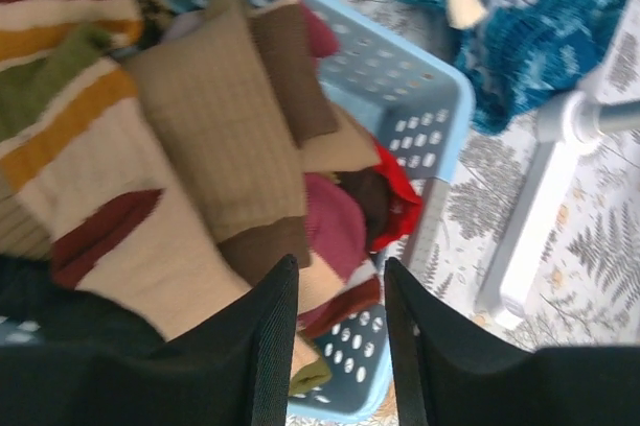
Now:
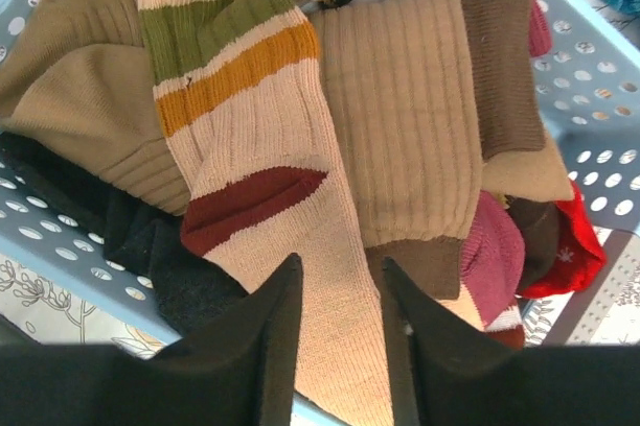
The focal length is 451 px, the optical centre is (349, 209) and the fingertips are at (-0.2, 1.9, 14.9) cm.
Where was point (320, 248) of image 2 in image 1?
[176, 252]
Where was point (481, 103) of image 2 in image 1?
[284, 104]
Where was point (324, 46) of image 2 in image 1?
[143, 84]
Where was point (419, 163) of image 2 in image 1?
[245, 163]
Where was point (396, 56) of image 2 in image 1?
[204, 82]
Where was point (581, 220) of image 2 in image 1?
[398, 178]
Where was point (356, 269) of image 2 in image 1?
[210, 261]
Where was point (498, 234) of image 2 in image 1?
[333, 205]
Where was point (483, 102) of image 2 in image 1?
[285, 103]
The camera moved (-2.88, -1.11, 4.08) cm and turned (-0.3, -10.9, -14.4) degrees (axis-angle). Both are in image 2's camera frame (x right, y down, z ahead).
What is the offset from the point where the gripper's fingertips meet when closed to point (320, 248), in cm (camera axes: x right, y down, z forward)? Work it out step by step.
Same point in image 1: (176, 252)
Lens distortion: small
With the camera's turn undone = (176, 252) rotated by (0.3, 10.9, 14.4) degrees = (263, 216)
Parallax in x = 263 - 320 = -57 px
Pixels from centre = 263 - 349 = -86 px
Depth = (focal length × move right - pixels from centre × move ahead) / parallax = (451 × (-2.88) - (-86) × 4.08) / (-57) = (-1298.88 - (-350.88)) / (-57) = -948 / (-57) = 16.6 cm
Right of the camera = (x - centre x) × depth / focal length = (320 - 349) × 16.6 / 451 = -1.1 cm
Down from the camera = (y - centre y) × depth / focal length = (248 - 209) × 16.6 / 451 = 1.4 cm
Offset = (right, down, depth) - fingertips = (-1.1, 1.4, 16.6) - (-0.2, 1.9, 14.9) = (-0.9, -0.5, 1.7) cm
Would the fingertips close on that exact spot? maybe
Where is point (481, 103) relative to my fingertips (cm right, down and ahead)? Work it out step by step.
Same point in image 1: (284, 104)
Lens distortion: small
With the camera's turn undone = (284, 104) rotated by (0.3, 10.9, 14.4) degrees = (398, 100)
Parallax in x = 398 - 481 = -83 px
Pixels from centre = 398 - 349 = 49 px
Depth = (focal length × move right - pixels from centre × move ahead) / parallax = (451 × (-2.88) - 49 × 4.08) / (-83) = (-1298.88 - 199.92) / (-83) = -1498.8 / (-83) = 18.1 cm
Right of the camera = (x - centre x) × depth / focal length = (481 - 349) × 18.1 / 451 = 5.3 cm
Down from the camera = (y - centre y) × depth / focal length = (103 - 209) × 18.1 / 451 = -4.3 cm
Offset = (right, down, depth) - fingertips = (5.3, -4.3, 18.1) - (-0.2, 1.9, 14.9) = (5.5, -6.2, 3.2) cm
Would the fingertips close on that exact spot? no
